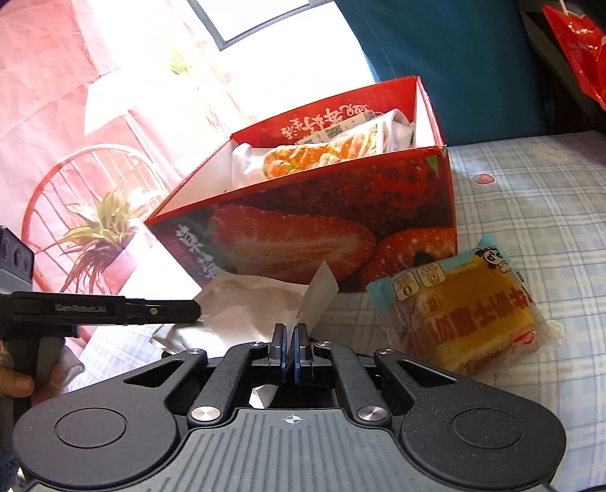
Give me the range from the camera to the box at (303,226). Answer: 213 mm
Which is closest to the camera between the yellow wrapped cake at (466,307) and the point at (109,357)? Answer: the yellow wrapped cake at (466,307)
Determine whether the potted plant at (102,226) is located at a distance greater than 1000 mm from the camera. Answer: no
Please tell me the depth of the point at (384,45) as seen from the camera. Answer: 305 mm
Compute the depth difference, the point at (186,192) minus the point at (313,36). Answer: -1068 mm
